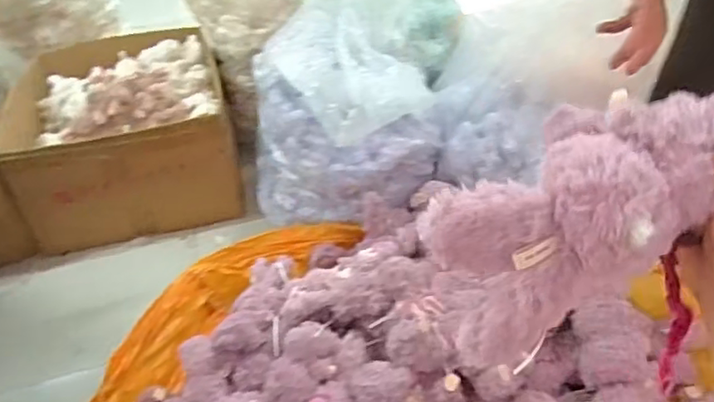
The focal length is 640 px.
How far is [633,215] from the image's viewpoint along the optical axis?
0.388 meters

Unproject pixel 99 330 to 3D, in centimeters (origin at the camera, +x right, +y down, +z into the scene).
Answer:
(-56.2, 28.3, 142.1)

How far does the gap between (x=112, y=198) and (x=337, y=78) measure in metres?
0.706

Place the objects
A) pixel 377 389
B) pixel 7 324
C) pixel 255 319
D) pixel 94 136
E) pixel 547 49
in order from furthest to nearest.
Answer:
pixel 94 136 > pixel 7 324 > pixel 547 49 > pixel 255 319 > pixel 377 389

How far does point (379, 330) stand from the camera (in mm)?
1037

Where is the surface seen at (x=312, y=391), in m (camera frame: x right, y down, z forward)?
(-0.066, 0.285, 0.964)

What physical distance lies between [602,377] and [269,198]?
2.586 feet

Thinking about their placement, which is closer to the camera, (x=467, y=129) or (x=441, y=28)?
(x=467, y=129)

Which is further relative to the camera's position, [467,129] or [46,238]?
[46,238]

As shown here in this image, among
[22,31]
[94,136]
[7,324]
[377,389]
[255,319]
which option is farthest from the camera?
[22,31]

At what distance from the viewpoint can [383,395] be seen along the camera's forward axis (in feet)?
3.059

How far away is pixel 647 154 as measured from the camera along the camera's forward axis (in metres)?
0.406

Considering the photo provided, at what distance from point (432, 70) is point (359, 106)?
446mm

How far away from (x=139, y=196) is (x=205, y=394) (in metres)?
0.701

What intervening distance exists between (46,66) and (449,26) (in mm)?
1049

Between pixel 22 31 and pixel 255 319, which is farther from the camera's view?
pixel 22 31

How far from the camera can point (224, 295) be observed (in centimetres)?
130.4

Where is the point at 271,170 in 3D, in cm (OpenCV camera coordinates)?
(-18.8, -6.7, 141.3)

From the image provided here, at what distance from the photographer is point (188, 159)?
1.510 meters

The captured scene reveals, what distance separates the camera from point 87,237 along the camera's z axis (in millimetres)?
1552

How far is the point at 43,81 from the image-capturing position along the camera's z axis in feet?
5.592

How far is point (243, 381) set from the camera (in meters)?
1.043

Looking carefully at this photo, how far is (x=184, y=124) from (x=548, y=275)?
119.2cm
